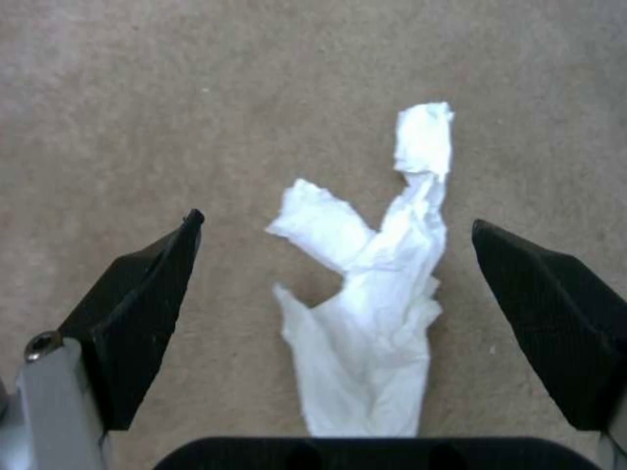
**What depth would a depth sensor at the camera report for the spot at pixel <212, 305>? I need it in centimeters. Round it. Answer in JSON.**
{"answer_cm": 21}

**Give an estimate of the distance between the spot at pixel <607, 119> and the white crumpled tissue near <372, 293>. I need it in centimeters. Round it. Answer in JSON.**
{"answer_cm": 23}

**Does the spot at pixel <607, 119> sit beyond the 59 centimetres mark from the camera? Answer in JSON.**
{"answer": false}

